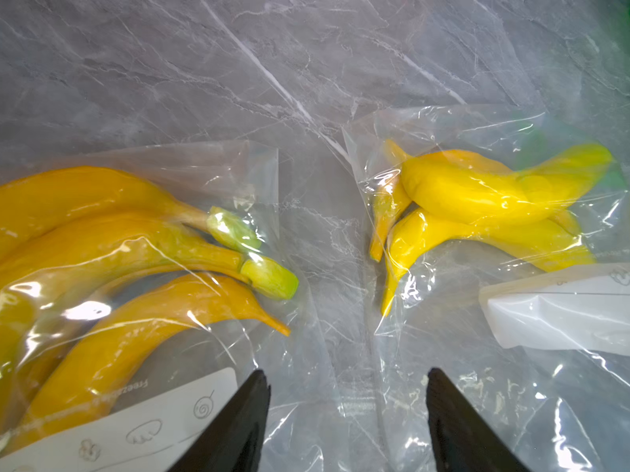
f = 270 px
Prompt: As seen in the frame, should the bag at (527, 289) be carried up or down to reach the white label at (139, 439)?
Response: Down.

Prompt: State whether the bag at (527, 289) lies to the right or left of the white label at (139, 439) as seen in the image.
Response: Right.

